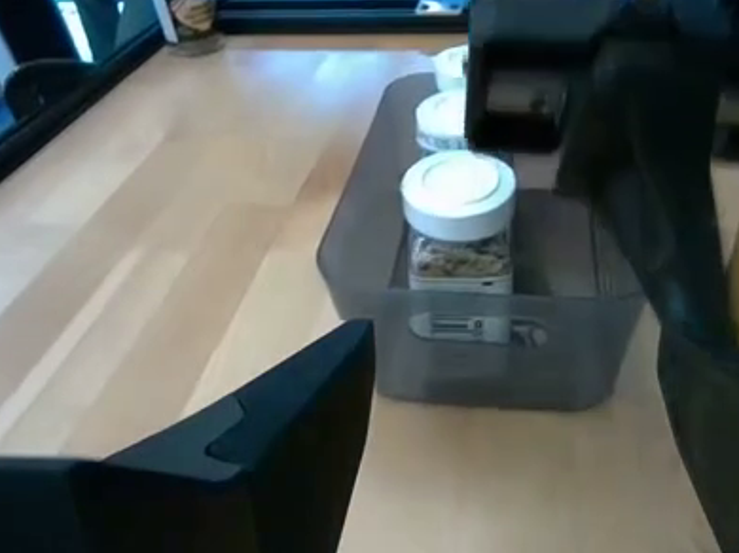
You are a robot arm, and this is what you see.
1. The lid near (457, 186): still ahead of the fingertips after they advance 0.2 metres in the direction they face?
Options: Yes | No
No
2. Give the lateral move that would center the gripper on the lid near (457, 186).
Left: 0.005 metres
